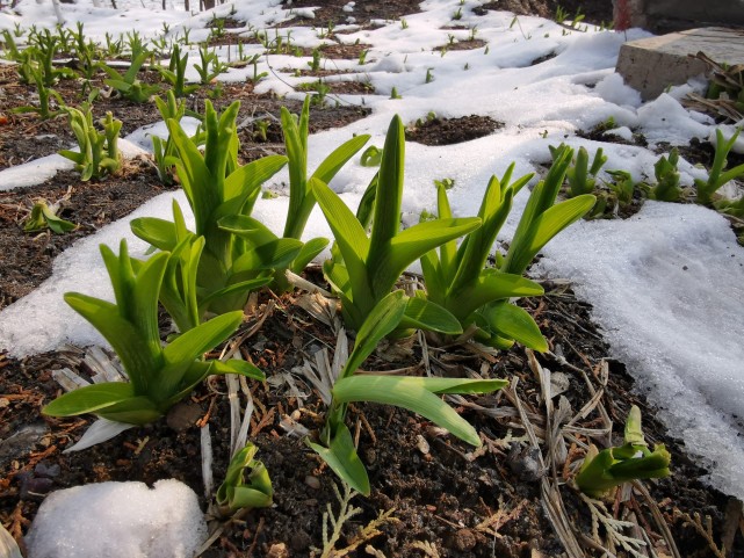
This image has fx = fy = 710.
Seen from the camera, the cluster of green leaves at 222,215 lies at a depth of 0.441 m.
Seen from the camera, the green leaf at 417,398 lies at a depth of 0.364 m.
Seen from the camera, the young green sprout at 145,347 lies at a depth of 0.369 m.
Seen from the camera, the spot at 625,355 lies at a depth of 0.521 m.
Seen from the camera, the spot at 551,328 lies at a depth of 0.537 m.
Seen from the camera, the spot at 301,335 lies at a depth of 0.479 m.
